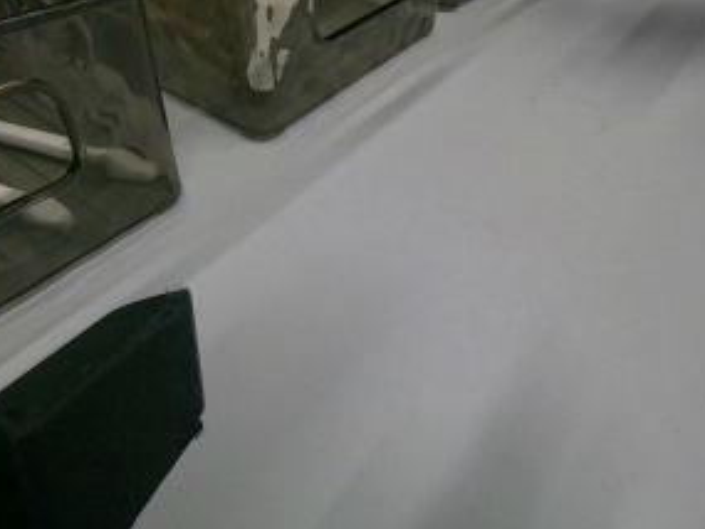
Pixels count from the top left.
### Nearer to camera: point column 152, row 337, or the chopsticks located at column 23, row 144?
Point column 152, row 337

